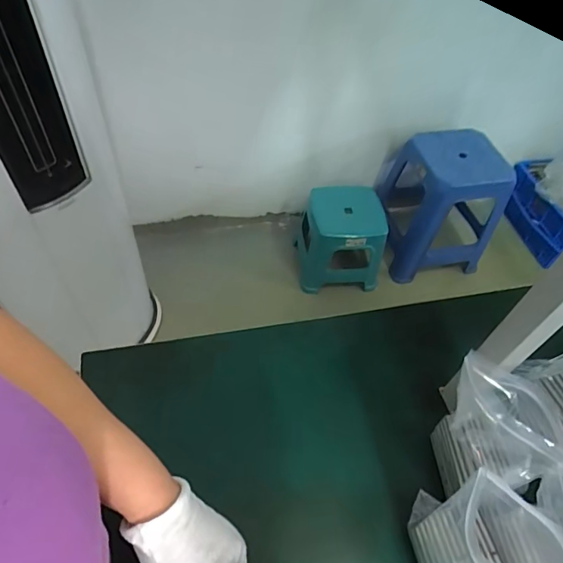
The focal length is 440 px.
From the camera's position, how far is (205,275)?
1.552 m

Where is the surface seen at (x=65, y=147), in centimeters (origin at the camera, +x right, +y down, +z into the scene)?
(-43.9, -27.1, 88.6)

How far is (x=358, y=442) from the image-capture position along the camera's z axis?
0.516 m

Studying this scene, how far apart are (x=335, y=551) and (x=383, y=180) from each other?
120.5cm

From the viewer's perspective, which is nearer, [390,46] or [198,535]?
[198,535]

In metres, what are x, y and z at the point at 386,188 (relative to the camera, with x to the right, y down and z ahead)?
(0.348, -0.308, 1.450)

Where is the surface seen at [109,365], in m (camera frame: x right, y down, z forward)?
(-0.214, 0.105, 0.543)

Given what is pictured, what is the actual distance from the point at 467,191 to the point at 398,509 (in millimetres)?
966

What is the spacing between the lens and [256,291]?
1.562m

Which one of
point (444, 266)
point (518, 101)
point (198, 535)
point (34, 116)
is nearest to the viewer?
point (198, 535)

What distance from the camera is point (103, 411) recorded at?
1.056ft

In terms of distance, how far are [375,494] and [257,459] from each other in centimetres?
13.7

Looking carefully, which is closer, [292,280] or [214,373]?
[214,373]

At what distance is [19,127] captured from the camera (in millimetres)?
791

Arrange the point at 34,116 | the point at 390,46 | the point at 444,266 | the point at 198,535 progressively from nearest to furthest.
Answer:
the point at 198,535 < the point at 34,116 < the point at 390,46 < the point at 444,266

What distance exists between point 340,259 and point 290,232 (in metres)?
0.253

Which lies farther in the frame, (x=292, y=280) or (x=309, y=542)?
(x=292, y=280)

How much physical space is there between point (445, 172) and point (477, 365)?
95.7 centimetres

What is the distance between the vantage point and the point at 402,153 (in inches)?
51.95

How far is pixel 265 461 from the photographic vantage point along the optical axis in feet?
1.659

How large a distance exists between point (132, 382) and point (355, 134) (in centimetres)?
114.7

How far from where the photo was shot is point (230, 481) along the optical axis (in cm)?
48.9

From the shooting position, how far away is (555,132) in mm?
1398
